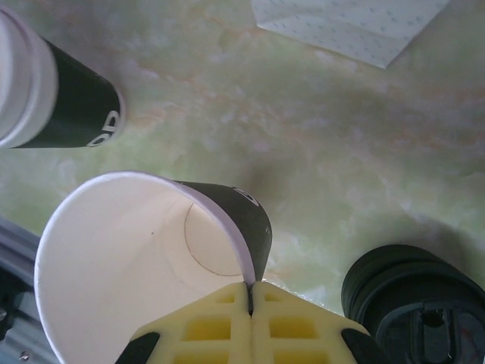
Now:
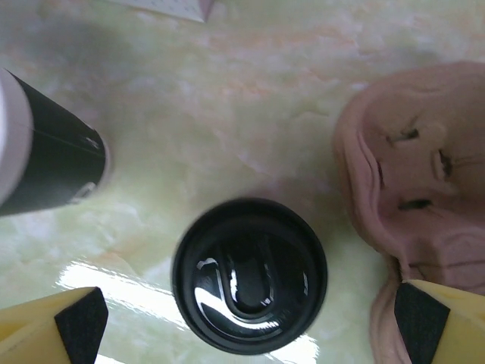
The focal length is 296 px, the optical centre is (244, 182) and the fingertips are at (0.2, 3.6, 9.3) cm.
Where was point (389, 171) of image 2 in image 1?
out of view
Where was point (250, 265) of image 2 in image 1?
[442, 330]
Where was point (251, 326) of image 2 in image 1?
out of view
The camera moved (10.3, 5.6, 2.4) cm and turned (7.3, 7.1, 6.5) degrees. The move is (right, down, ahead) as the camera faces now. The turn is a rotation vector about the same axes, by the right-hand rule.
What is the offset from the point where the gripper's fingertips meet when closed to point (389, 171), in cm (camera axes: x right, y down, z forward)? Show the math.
Match in image 1: out of view, so can't triangulate
Depth ≈ 19.8 cm
Right of the camera = (x - centre x) · depth / focal length = (389 - 244) · 19.8 / 296 = 9.7 cm
Down from the camera = (y - centre y) · depth / focal length = (171 - 182) · 19.8 / 296 = -0.7 cm
Offset = (right, down, depth) - fingertips = (9.7, -0.7, 19.8) - (0.2, 3.6, 9.3) = (9.5, -4.3, 10.5) cm
Would closing now pinch that exact spot? no
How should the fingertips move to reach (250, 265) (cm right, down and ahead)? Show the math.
Match in image 1: (442, 330)
Lens distortion: small
Without the rotation = (442, 330) rotated by (-7.3, -7.1, -6.5) degrees = (421, 345)
Disparity in x = 421 - 250 = 171 px
Pixels from centre = 421 - 244 = 177 px
Depth = (focal length · move right - pixels from centre · move ahead) / disparity = (296 · 10.3 - 177 · 2.4) / 171 = (3048.8 - 424.8) / 171 = 2624 / 171 = 15.3 cm
Right of the camera = (x - centre x) · depth / focal length = (250 - 244) · 15.3 / 296 = 0.3 cm
Down from the camera = (y - centre y) · depth / focal length = (265 - 182) · 15.3 / 296 = 4.3 cm
Offset = (right, down, depth) - fingertips = (0.3, 4.3, 15.3) - (0.2, 3.6, 9.3) = (0.1, 0.7, 6.0) cm
Would closing now pinch that exact spot? no
